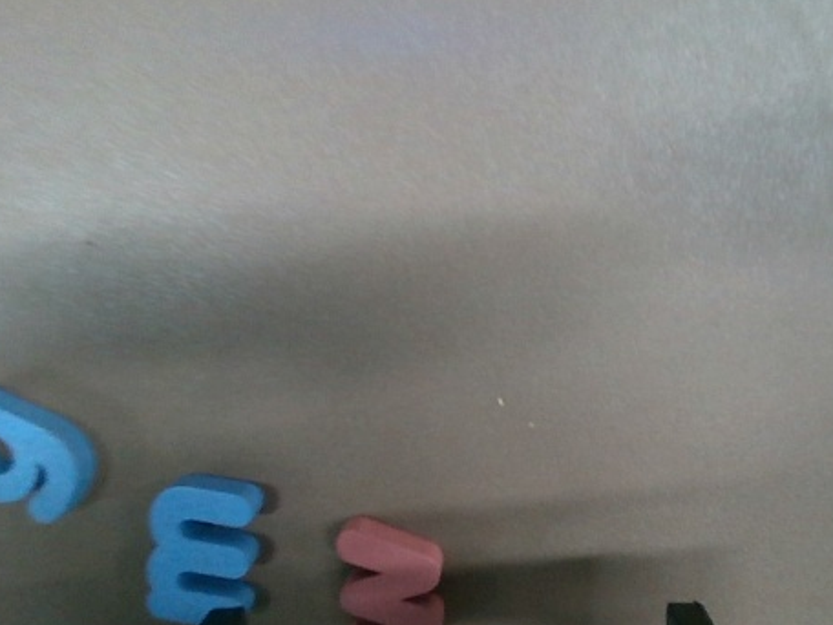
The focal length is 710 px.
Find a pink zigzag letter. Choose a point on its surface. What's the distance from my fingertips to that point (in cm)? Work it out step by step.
Where the fingertips would meet: at (459, 615), depth ≈ 16.4 cm
Pink zigzag letter: at (395, 605), depth ≈ 17.1 cm
Ahead = object depth - fingertip depth = 17.1 - 16.4 = 0.7 cm
Right of the fingertips ≈ -1.6 cm
Down from the fingertips ≈ 0.1 cm
Distance = sqrt(ahead^2 + right^2 + down^2) = sqrt(0.7^2 + (-1.6)^2 + 0.1^2) = 1.7 cm
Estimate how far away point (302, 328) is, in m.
0.163
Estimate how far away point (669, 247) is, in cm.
15.6
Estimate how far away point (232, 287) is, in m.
0.161
